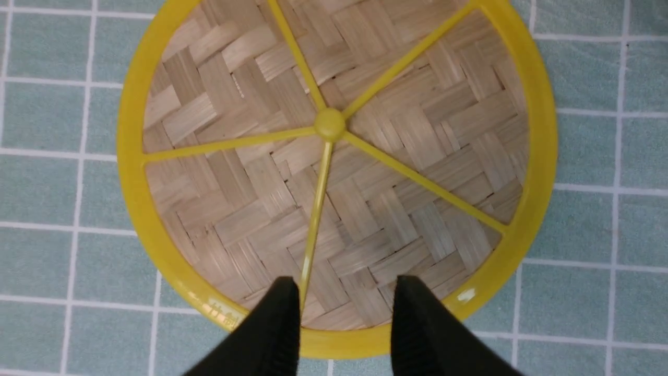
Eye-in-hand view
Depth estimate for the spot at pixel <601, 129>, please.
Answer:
9.6 inches
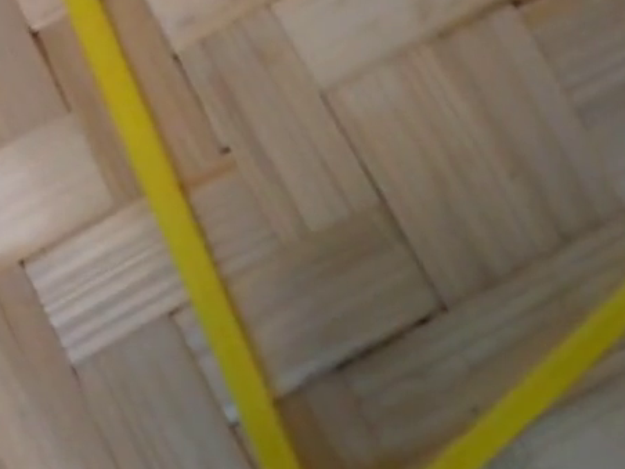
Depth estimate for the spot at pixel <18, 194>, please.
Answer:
5.8 inches
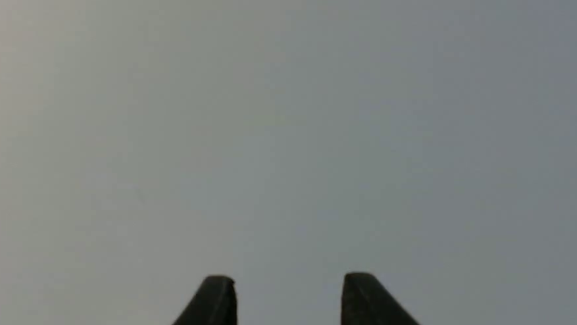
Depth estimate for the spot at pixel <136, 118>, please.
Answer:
16.2 inches
